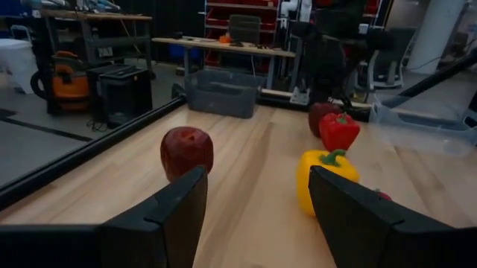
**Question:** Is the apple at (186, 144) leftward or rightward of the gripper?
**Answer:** Left.

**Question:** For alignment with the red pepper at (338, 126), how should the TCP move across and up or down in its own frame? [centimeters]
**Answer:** 16.9 cm right, 7.7 cm down.

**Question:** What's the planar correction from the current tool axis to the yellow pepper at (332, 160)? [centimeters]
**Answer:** 10.4 cm right, 7.6 cm down.

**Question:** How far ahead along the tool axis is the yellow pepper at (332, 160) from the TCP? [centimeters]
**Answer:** Roughly 17.6 cm.

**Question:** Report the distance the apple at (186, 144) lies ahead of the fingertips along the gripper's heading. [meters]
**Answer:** Roughly 0.189 m.

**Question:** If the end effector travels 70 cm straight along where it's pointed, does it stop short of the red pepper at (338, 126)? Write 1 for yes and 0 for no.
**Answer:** 0

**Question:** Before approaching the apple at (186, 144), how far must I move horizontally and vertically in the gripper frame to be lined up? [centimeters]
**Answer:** 7.9 cm left, 5.9 cm down.

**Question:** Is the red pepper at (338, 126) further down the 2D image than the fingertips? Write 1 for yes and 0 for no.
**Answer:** 0.

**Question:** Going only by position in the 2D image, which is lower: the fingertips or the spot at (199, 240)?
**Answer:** The spot at (199, 240).

